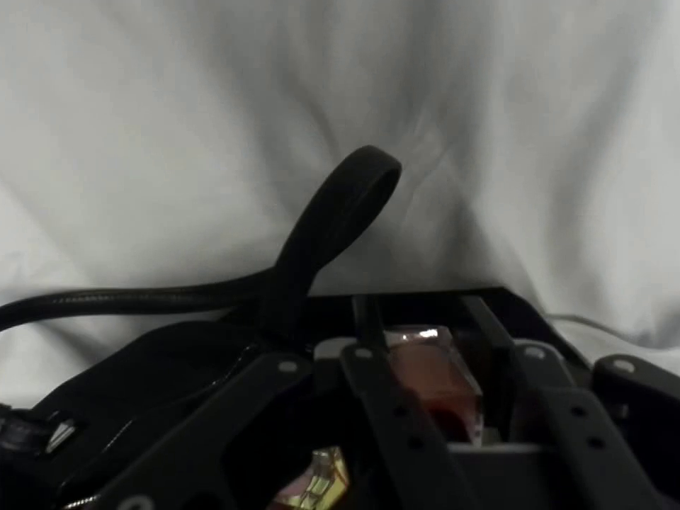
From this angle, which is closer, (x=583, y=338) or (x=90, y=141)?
(x=90, y=141)

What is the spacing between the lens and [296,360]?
0.122m

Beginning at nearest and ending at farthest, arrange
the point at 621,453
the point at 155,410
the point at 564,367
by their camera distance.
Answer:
1. the point at 621,453
2. the point at 564,367
3. the point at 155,410

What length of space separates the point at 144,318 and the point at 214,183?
0.301 ft

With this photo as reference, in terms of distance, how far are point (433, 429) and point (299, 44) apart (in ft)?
0.654

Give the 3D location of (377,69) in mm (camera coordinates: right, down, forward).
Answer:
(18, -88, 247)

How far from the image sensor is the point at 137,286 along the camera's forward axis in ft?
0.945

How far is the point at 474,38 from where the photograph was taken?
0.797 ft

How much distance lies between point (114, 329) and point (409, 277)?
172 mm

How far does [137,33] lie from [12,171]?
9.7cm

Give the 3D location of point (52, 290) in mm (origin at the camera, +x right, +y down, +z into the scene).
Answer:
(-161, 20, 287)

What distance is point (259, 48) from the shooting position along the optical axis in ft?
0.791

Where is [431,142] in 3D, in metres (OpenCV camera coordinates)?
(0.046, -0.057, 0.262)

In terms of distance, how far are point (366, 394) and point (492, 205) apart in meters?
0.197

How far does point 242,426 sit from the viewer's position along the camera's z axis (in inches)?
3.84

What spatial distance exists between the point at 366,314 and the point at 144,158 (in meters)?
0.165

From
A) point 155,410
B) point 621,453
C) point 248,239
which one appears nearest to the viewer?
point 621,453

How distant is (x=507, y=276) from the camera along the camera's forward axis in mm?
294

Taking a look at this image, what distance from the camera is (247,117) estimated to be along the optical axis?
254 millimetres

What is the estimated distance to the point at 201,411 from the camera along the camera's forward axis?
0.103 meters

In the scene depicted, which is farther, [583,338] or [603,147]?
[583,338]

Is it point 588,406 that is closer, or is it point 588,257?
point 588,406

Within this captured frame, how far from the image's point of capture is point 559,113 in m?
0.258
